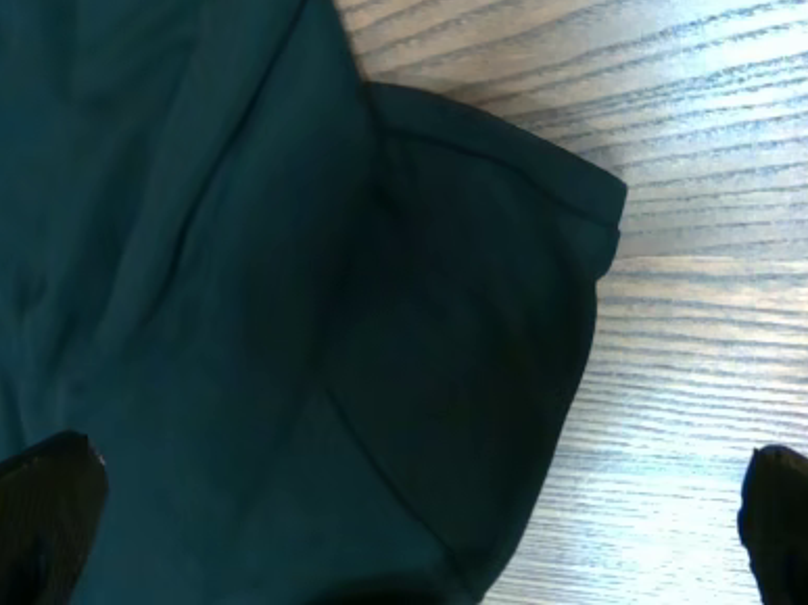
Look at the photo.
How far across, left or right, is the black garment @ x=155, y=240 from the jaws?
1: left by 3.6in 2: right by 3.6in
Answer:
1
Suppose you drive the end effector forward by 2in. Would you still come up short of the black garment @ x=155, y=240?
1: Yes 2: No
Answer:
1
